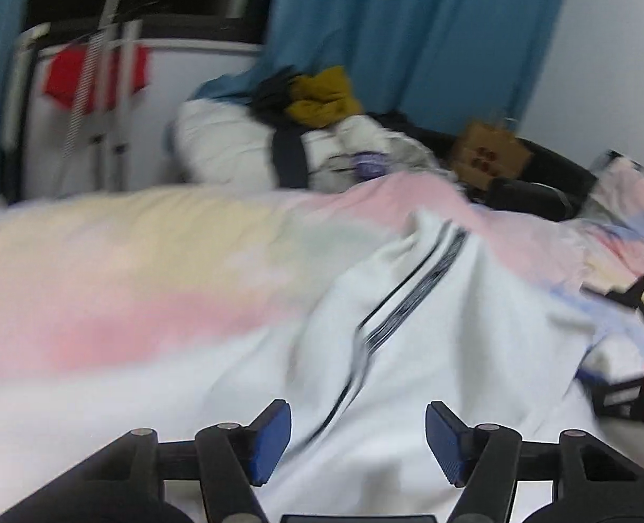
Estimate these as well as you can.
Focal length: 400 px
Operator: What's the distance to the teal pleated curtain at pixel x=408, y=26 from the camera position? Roughly is fine.
Robot: 149 centimetres.
Operator: The spot at x=520, y=100 — depth? Roughly is fine.
Robot: 184 centimetres.
Operator: Camera-to-spot at x=125, y=207 range? Roughly is fine.
Robot: 43 centimetres.
